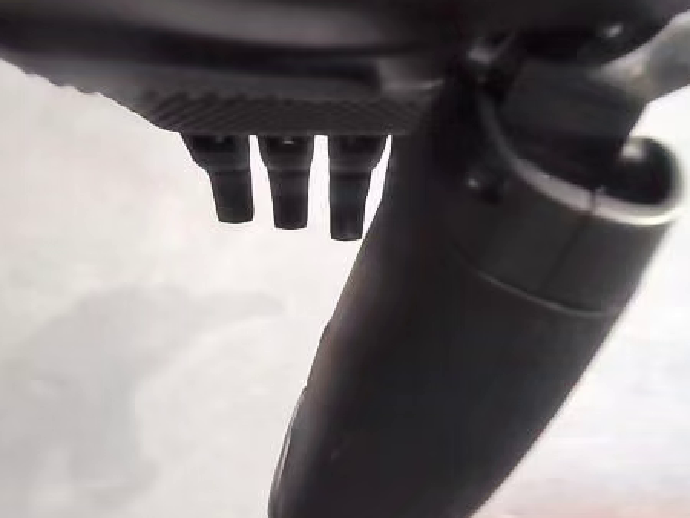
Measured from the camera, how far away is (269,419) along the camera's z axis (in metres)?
0.324

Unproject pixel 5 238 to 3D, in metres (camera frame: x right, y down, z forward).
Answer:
(-0.316, -0.019, 0.424)

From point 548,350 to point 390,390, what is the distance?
0.074ft

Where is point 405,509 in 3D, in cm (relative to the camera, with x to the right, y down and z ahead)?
(1.0, 4.3, 7.9)

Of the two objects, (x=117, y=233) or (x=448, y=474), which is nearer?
(x=448, y=474)

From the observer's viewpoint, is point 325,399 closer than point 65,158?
Yes

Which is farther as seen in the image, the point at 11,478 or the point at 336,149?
the point at 11,478

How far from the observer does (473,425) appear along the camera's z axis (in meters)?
0.069

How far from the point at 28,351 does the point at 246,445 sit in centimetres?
22.1

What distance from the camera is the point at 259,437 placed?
32.3 cm

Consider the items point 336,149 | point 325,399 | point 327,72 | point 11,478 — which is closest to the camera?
point 327,72

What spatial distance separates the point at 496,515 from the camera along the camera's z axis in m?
0.273

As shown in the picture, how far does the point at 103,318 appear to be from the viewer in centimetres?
37.8

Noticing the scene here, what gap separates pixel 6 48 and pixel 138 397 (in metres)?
0.345

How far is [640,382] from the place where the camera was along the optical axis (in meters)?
0.268

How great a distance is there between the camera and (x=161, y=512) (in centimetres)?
33.1

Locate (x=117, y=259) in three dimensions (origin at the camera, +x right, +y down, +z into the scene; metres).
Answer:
(-0.192, 0.001, 0.386)

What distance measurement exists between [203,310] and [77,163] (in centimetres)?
19.4

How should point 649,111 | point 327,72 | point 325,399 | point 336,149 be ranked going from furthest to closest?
point 649,111 > point 336,149 > point 325,399 > point 327,72

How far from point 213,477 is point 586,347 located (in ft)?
1.068

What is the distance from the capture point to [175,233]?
375 mm

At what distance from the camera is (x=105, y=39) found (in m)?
0.054

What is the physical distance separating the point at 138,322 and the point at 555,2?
1.244 feet
